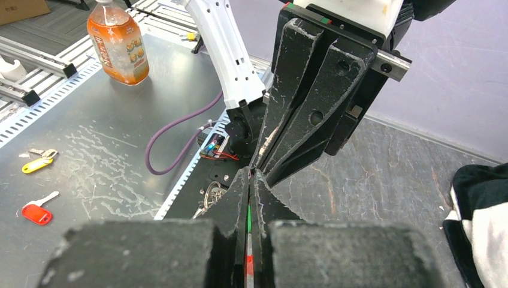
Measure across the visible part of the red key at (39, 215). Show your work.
Actual size ≈ 4.9 cm
Endpoints: (23, 207), (49, 221)
Size in the image = √((49 − 23)² + (221 − 207)²) = 30 px
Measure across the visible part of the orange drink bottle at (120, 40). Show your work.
Actual size ≈ 10.4 cm
Endpoints: (96, 50), (140, 32)
Size in the image = √((140 − 96)² + (50 − 32)²) = 48 px
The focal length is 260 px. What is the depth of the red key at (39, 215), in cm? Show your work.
Depth = focal length × actual size ÷ size in the image = 260 × 4.9 ÷ 30 = 42.5 cm
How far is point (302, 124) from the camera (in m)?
0.160
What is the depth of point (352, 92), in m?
0.148
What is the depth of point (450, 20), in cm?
51.5
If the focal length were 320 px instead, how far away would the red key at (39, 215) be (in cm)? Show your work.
Depth = focal length × actual size ÷ size in the image = 320 × 4.9 ÷ 30 = 52.3 cm
